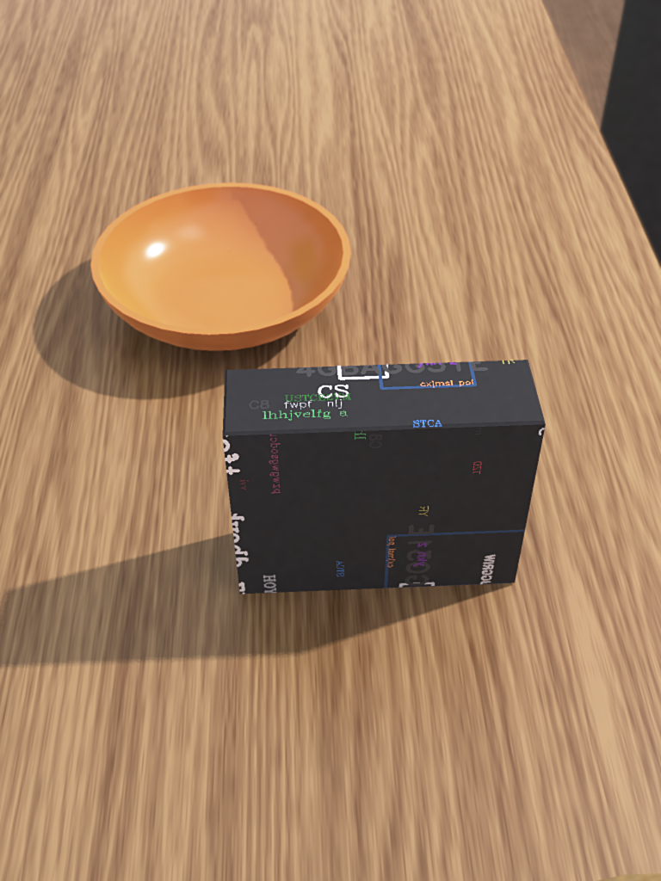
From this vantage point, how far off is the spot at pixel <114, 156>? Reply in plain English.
539 millimeters, roughly.
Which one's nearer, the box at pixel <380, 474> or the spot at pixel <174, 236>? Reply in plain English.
The box at pixel <380, 474> is closest.
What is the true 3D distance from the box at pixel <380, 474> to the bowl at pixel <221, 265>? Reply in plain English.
About 193 millimeters.
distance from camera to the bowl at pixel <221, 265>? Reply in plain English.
The bowl at pixel <221, 265> sits about 465 millimeters away.
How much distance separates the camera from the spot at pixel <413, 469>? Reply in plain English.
Approximately 304 millimeters.
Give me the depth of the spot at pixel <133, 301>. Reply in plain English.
I'd estimate 439 millimeters.
